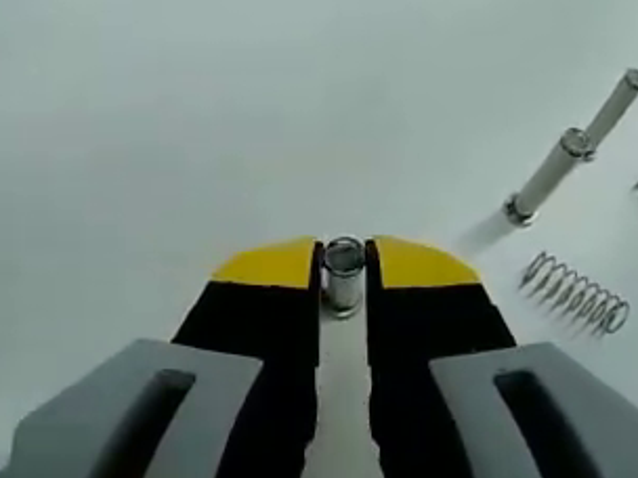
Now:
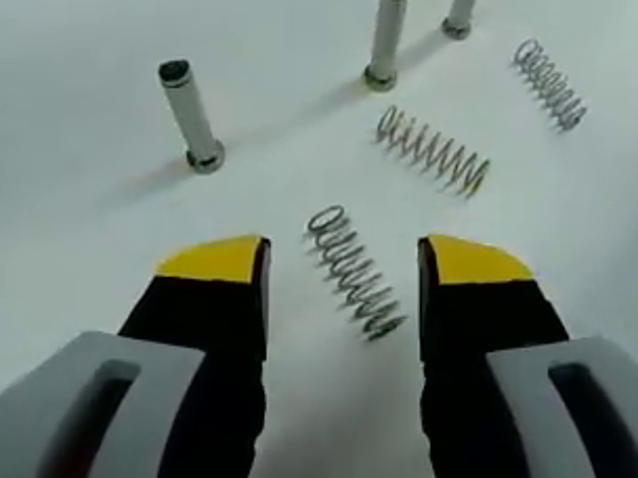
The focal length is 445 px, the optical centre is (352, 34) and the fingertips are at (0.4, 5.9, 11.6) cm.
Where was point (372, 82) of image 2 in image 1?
[512, 215]
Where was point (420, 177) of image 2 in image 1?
[559, 318]
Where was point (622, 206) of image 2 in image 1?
out of view
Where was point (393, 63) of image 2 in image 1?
[530, 194]
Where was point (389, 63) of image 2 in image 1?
[536, 202]
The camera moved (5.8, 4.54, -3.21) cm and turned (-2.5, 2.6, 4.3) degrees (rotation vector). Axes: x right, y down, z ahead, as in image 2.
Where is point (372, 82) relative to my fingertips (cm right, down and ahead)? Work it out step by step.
In image 1: (512, 215)
Lens distortion: too large to triangulate
Depth ≈ 21.5 cm
Right of the camera = (x − centre x) × depth / focal length = (372 − 352) × 21.5 / 445 = 1.0 cm
Down from the camera = (y − centre y) × depth / focal length = (82 − 34) × 21.5 / 445 = 2.3 cm
Offset = (right, down, depth) − fingertips = (1.0, 2.3, 21.5) − (0.4, 5.9, 11.6) = (0.6, -3.6, 9.9) cm
Is that point where the fingertips would close? no
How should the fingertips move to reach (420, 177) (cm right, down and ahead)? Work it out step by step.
In image 1: (559, 318)
Lens distortion: too large to triangulate
Depth ≈ 18.2 cm
Right of the camera ≈ 2.9 cm
Down from the camera ≈ 6.1 cm
Offset = (right, down, depth) − fingertips = (2.9, 6.1, 18.2) − (0.4, 5.9, 11.6) = (2.5, 0.2, 6.6) cm
Is that point where the fingertips would close? no
